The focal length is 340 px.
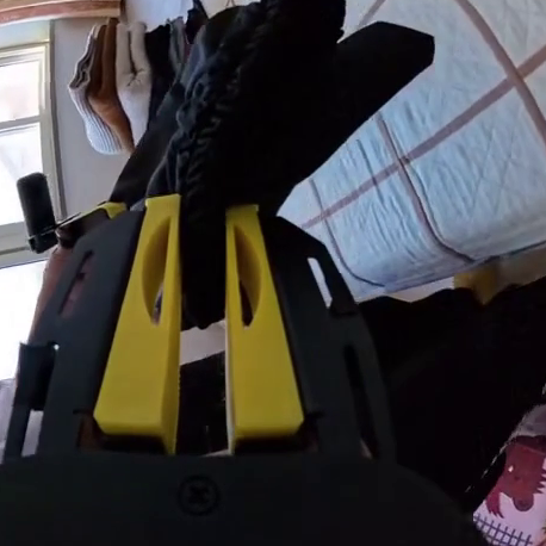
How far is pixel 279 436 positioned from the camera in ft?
0.212

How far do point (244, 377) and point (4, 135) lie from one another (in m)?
2.344

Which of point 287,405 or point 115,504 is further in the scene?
point 287,405

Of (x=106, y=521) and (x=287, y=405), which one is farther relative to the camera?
(x=287, y=405)

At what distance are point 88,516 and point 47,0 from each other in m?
2.470

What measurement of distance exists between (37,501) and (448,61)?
0.477m

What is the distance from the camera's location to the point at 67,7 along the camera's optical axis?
4.606 ft

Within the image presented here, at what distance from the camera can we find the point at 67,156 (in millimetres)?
1484

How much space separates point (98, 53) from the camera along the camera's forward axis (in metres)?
0.696

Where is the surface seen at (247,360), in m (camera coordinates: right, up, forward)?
(-0.005, -0.019, 0.072)

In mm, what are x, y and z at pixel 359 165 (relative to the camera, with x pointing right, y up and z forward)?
(131, 155, 474)

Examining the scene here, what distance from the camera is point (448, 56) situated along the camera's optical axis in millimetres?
322

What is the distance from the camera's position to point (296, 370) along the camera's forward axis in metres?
0.073

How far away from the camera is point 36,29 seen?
1.474 metres

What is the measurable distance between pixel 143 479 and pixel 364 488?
0.121ft

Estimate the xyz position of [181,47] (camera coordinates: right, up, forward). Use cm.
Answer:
(-21.8, 59.8, 73.3)

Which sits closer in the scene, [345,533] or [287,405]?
[345,533]

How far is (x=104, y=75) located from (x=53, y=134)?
3.553ft

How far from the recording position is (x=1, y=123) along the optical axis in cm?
148.4

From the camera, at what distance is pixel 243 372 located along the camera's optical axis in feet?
0.231
